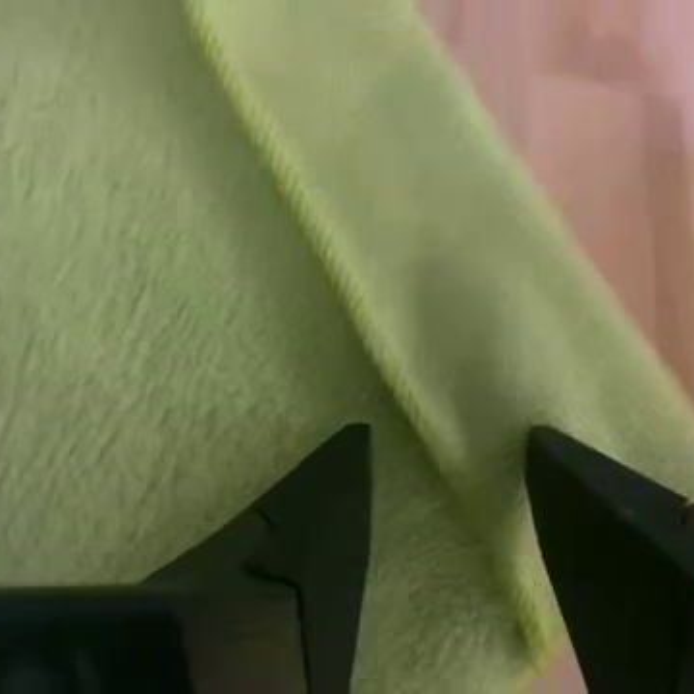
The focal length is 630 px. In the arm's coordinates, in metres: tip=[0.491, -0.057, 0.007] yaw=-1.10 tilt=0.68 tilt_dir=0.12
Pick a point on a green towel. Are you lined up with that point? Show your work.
Green towel: pixel (180, 240)
Spot straight below the gripper: (454, 453)
Gap right in the image ≈ -0.052 m
Gap up in the image ≈ 0.037 m
Image right, in the arm's axes = (cos(yaw), sin(yaw)) = (cos(-1.10), sin(-1.10)) = (0.454, -0.891)
Image up, in the arm's axes = (-sin(yaw), cos(yaw)) = (0.891, 0.454)
Move = gap right × image right + gap up × image up = -0.052 × (0.454, -0.891) + 0.037 × (0.891, 0.454) = (0.009, 0.063) m
Goal = tip + move = (0.491, -0.057) + (0.009, 0.063) = (0.500, 0.006) m
Length of the move = √(0.009² + 0.063²) = 0.064 m
Lined up (within 0.02 m)? 0.064 ≥ 0.02, so no
